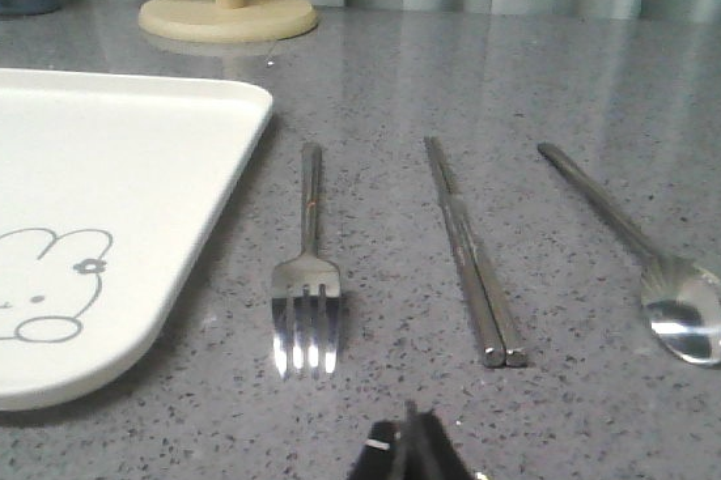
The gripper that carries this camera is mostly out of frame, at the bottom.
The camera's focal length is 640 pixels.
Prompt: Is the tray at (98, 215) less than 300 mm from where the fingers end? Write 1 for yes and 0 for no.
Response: 1

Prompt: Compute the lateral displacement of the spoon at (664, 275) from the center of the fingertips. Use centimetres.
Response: right by 10.2

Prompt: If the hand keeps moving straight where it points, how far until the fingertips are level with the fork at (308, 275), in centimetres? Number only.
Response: 11.6

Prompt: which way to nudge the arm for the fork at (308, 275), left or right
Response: left

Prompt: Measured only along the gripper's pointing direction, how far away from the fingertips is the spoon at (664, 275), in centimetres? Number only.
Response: 14.5

